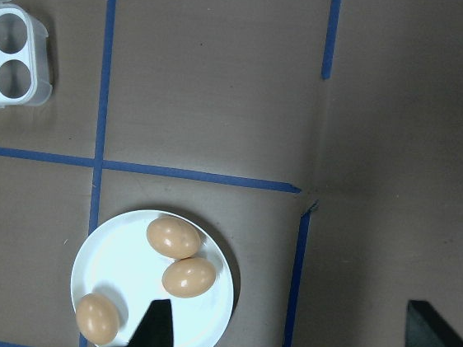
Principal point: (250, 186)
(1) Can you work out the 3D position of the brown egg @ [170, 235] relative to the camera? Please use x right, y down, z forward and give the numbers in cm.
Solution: (-8.3, 5.1, 39.8)
